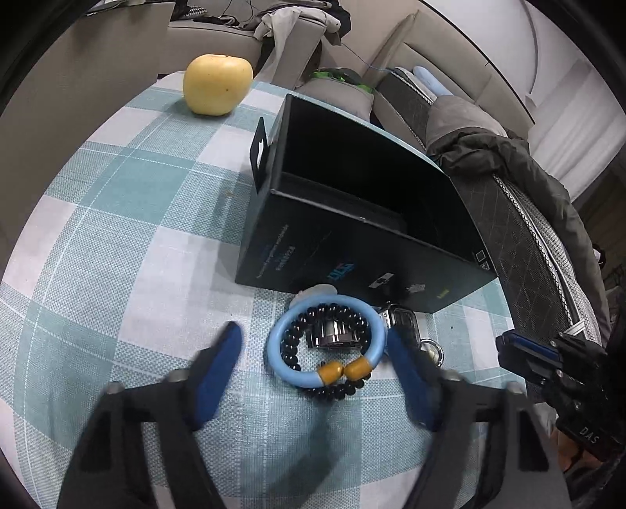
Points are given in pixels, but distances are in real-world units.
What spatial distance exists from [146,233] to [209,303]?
0.061 meters

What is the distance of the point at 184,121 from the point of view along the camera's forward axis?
187 mm

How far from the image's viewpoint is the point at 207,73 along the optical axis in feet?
0.497

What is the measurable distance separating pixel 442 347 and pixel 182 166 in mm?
264

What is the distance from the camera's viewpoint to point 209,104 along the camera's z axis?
0.595 ft

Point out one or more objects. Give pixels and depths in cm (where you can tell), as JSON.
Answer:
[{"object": "blue bangle", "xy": [325, 349]}, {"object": "worktop", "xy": [117, 235], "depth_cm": 11.1}]

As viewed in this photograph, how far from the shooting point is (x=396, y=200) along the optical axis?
230mm

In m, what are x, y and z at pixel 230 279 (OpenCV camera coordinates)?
(-0.048, 0.007, 0.134)

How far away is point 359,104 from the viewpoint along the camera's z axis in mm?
1129

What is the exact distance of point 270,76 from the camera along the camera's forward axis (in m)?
0.864

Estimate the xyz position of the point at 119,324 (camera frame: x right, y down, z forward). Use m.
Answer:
(-0.099, 0.029, 0.092)

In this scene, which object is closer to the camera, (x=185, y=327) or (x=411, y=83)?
(x=185, y=327)

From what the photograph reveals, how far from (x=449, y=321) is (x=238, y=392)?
0.647ft

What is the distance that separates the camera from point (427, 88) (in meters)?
1.004

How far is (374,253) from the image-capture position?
11.3 centimetres

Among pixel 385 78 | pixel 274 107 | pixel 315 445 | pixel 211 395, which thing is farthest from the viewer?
pixel 385 78

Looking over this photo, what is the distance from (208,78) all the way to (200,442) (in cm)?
27.0

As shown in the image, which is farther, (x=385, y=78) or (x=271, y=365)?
(x=385, y=78)
